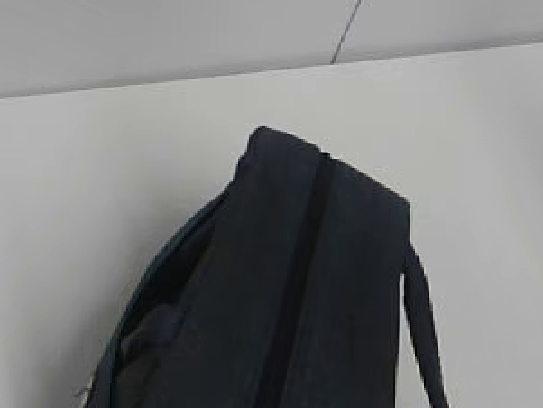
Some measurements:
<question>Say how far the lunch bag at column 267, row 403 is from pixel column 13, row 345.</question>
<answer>about 18.6 centimetres</answer>
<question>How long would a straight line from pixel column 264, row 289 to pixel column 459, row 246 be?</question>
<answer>about 25.9 centimetres</answer>
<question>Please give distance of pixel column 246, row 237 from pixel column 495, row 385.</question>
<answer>about 23.9 centimetres</answer>
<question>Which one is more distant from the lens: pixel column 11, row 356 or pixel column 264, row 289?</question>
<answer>pixel column 11, row 356</answer>
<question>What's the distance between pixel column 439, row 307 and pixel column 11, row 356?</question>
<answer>about 28.9 centimetres</answer>
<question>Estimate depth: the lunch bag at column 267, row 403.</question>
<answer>about 42.0 centimetres</answer>
